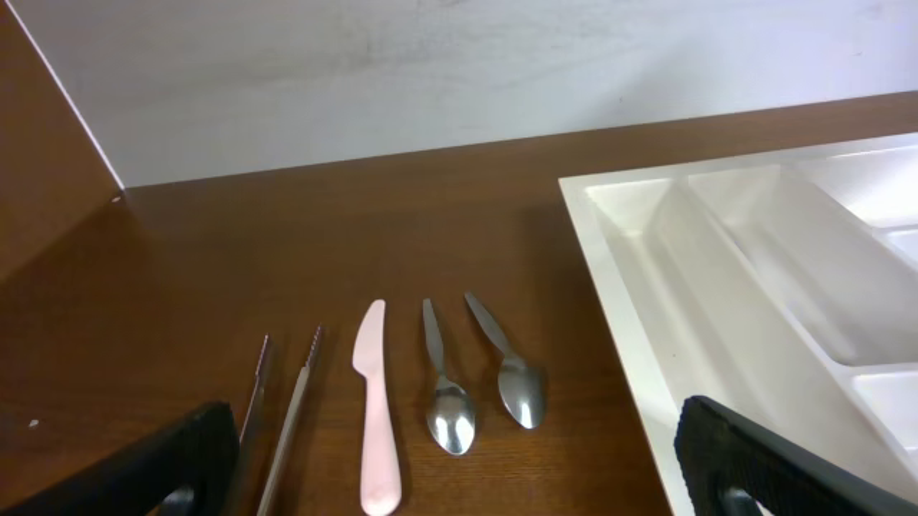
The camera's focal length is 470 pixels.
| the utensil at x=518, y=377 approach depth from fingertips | 6 inches |
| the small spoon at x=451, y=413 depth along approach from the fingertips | 5 inches |
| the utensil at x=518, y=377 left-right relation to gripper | right |
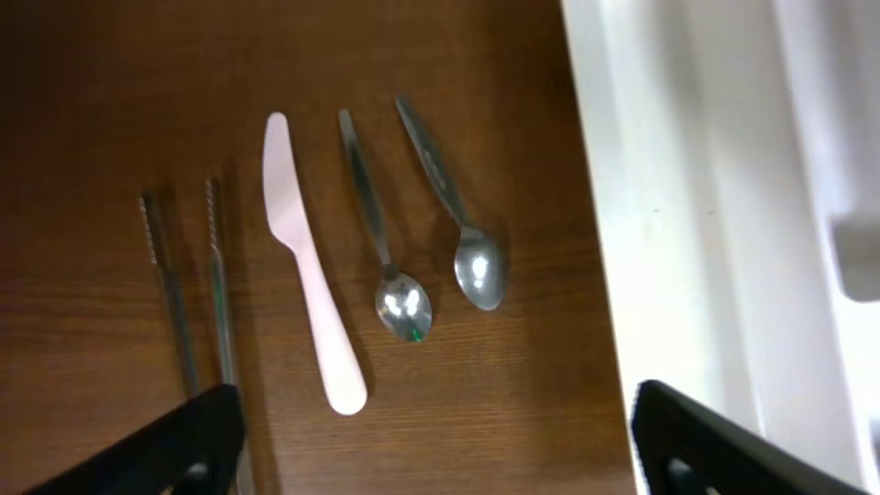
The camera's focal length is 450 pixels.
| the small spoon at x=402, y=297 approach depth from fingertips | 5 inches |
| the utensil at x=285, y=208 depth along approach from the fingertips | 7 inches |
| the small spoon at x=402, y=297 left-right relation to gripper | left |
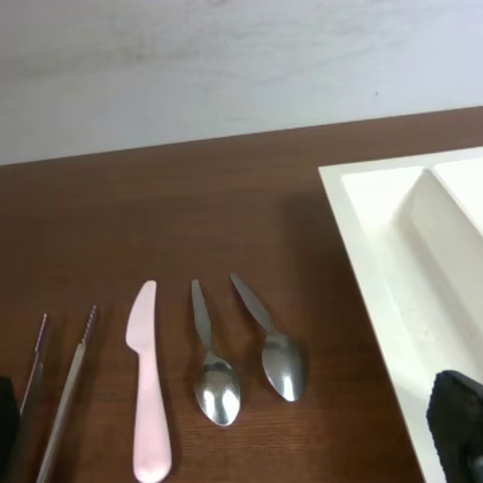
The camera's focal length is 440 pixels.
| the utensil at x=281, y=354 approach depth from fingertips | 6 inches |
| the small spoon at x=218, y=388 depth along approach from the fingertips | 5 inches |
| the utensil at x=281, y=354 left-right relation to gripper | right |
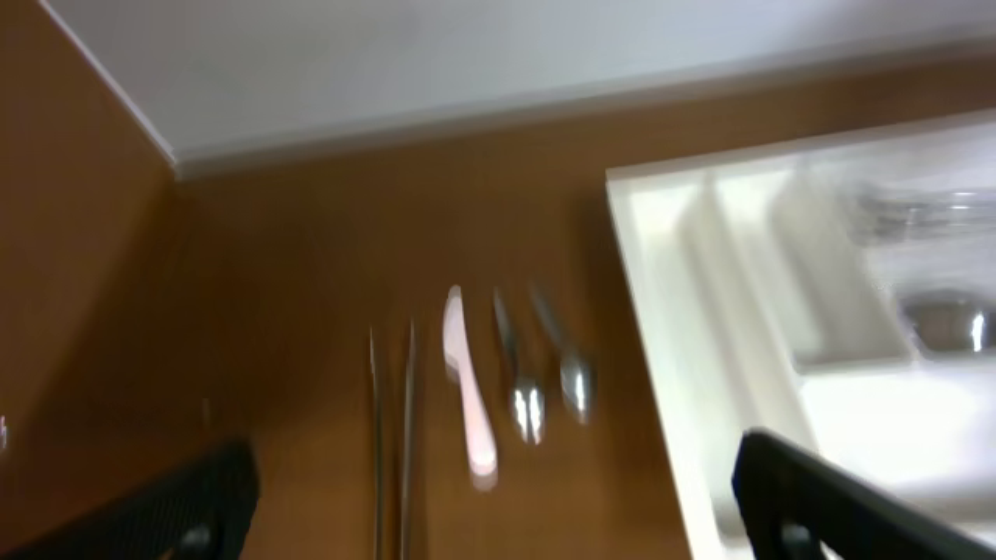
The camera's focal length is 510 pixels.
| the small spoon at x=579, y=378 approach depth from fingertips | 10 inches |
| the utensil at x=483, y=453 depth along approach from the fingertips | 9 inches |
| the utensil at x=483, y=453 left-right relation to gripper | left |
